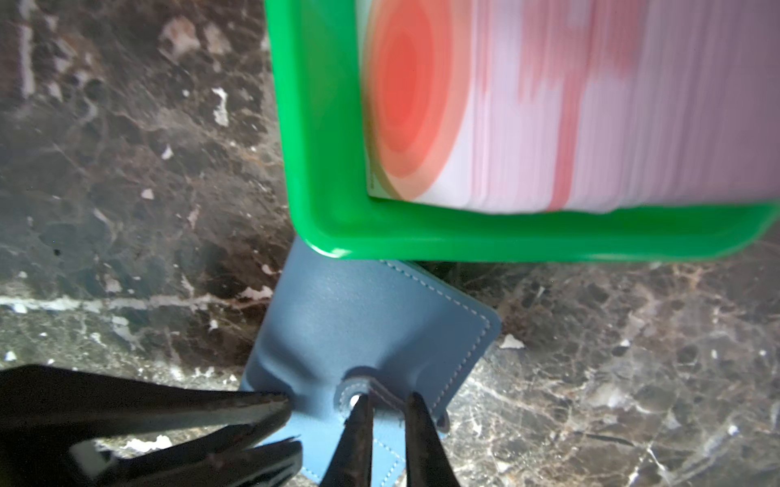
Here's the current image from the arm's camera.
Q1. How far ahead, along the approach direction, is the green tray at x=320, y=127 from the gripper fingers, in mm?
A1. Roughly 10 millimeters

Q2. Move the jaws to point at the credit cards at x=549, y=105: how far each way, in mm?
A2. 27 millimeters right / 88 millimeters up

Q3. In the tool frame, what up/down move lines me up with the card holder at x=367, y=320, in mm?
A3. 25 millimeters up

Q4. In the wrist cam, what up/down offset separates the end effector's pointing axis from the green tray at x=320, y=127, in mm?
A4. 83 millimeters up

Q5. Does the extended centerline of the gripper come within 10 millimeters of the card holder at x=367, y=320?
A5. No

